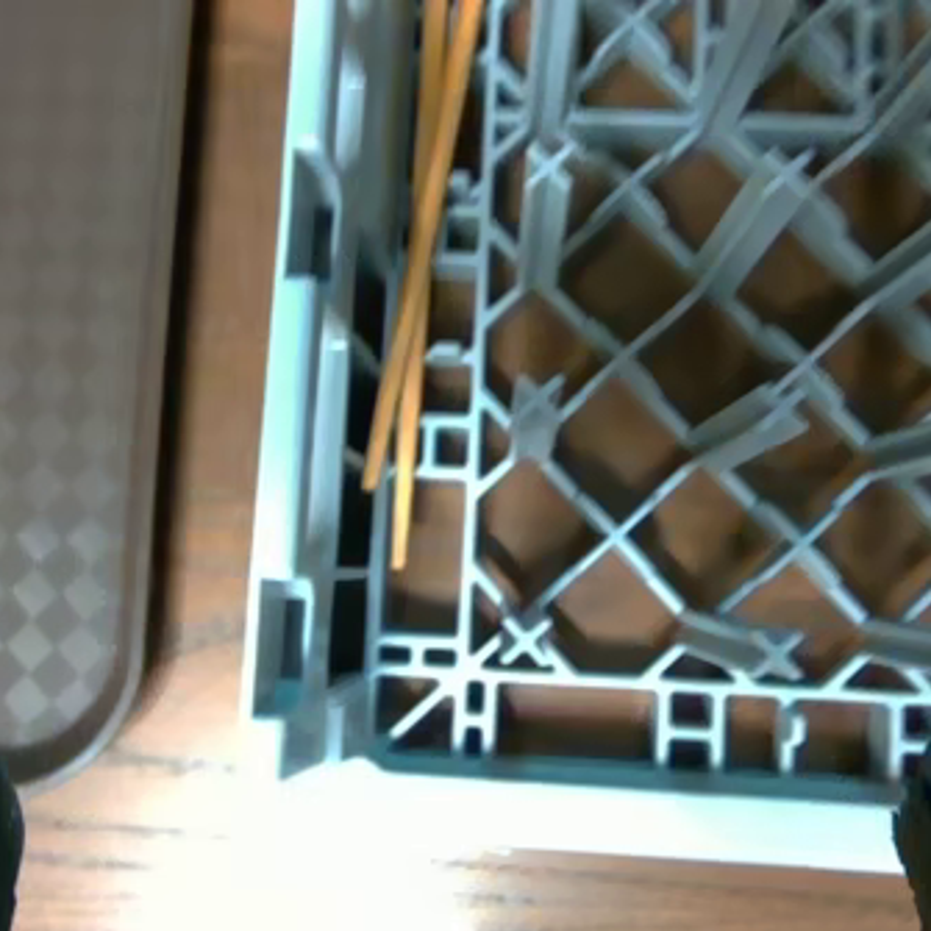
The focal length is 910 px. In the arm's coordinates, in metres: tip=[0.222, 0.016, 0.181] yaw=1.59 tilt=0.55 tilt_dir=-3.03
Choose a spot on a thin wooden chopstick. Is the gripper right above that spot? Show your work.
Thin wooden chopstick: pixel (432, 70)
Going straight down, the gripper lands at: (481, 683)
Offset right in the image ≈ -0.015 m
Offset up in the image ≈ 0.189 m
Image right, in the arm's axes = (cos(yaw), sin(yaw)) = (cos(1.59), sin(1.59)) = (-0.019, 1.000)
Image up, in the arm's axes = (-sin(yaw), cos(yaw)) = (-1.000, -0.019)
Move = offset right * image right + offset up * image up = -0.015 * (-0.019, 1.000) + 0.189 * (-1.000, -0.019) = (-0.189, -0.019) m
New position = tip + move = (0.222, 0.016) + (-0.189, -0.019) = (0.033, -0.003) m
Distance to move = sqrt((-0.189)^2 + (-0.019)^2) = 0.190 m
Lined up (within 0.02 m)? 0.190 >= 0.02, so no
